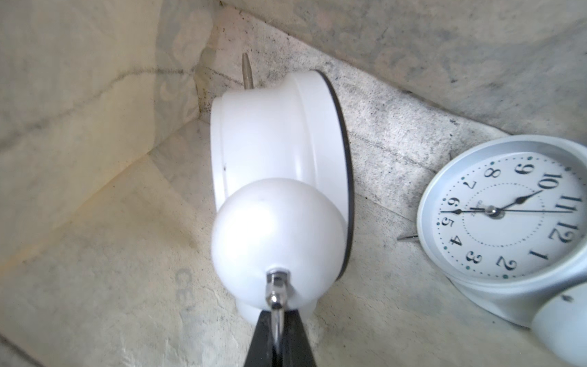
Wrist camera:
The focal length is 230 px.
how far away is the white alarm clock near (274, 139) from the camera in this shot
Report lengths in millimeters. Approximately 97 millimeters
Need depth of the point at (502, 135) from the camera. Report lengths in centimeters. Approximately 20.9 centimeters
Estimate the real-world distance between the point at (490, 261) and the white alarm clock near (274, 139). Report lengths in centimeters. Approximately 16.1 centimeters
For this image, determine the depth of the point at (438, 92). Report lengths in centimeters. Approximately 18.5 centimeters
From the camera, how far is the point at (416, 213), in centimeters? Approximately 23.6 centimeters
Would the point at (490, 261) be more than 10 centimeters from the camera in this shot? Yes
